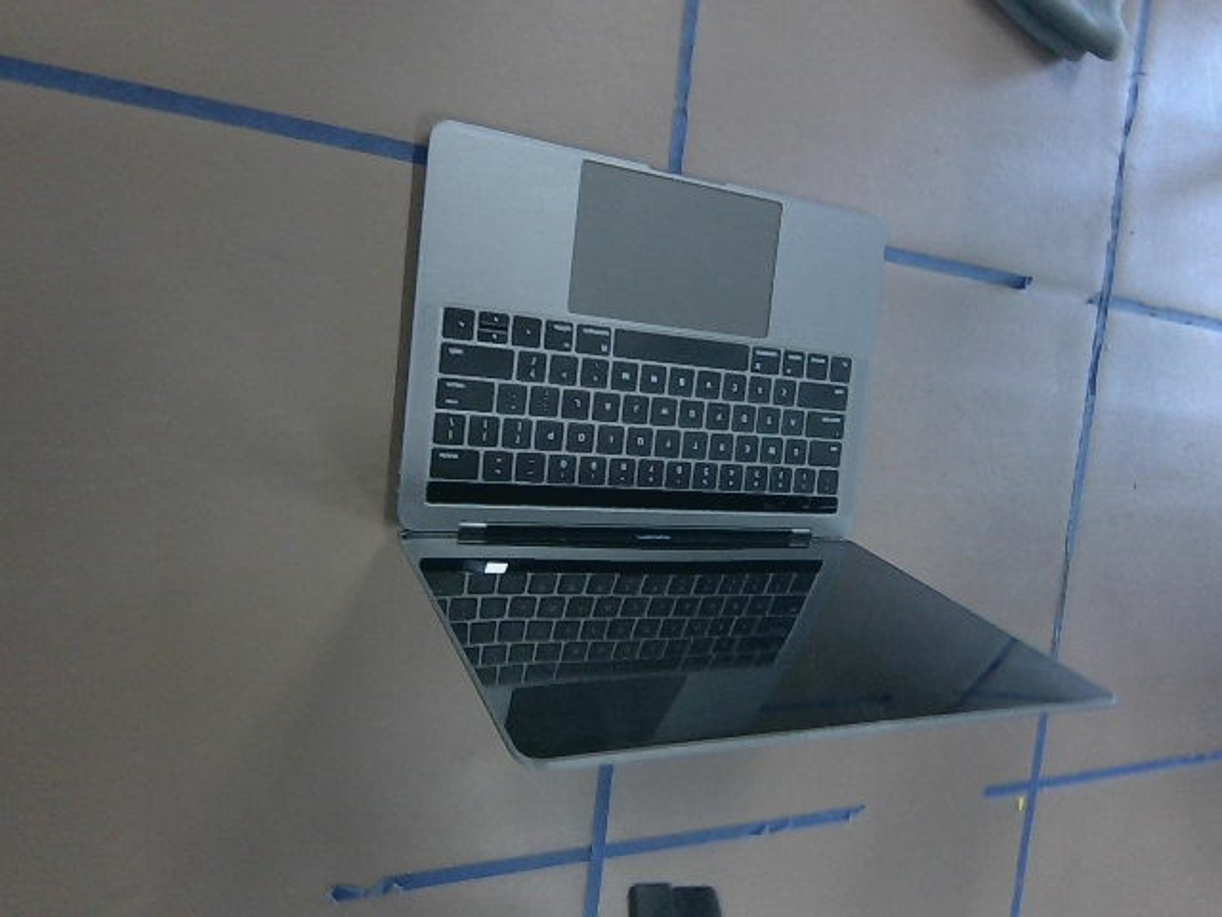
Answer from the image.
Query: Distance of the keyboard located at (558, 411) from the lens?
Result: Roughly 49.5 cm
Query: How wide does the hand have to open to take the keyboard located at (558, 411)?
Result: Roughly 10.1 cm
